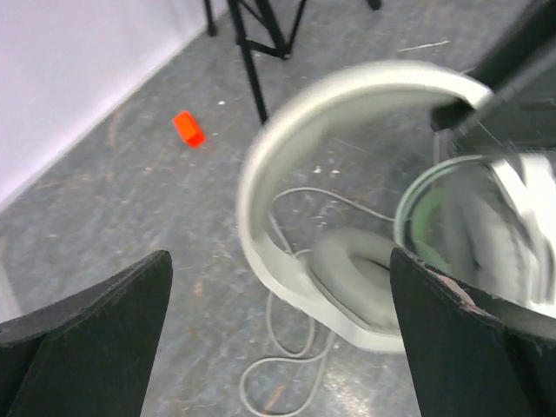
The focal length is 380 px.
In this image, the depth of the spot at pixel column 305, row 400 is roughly 43.4 cm.
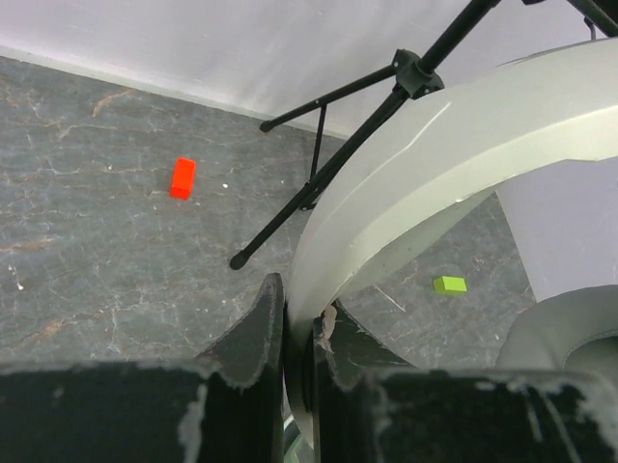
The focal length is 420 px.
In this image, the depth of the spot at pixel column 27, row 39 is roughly 56.6 cm.
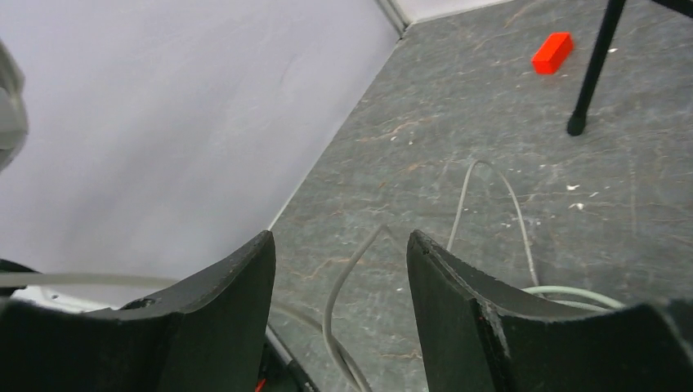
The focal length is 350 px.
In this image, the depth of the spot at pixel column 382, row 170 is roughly 60.2 cm.
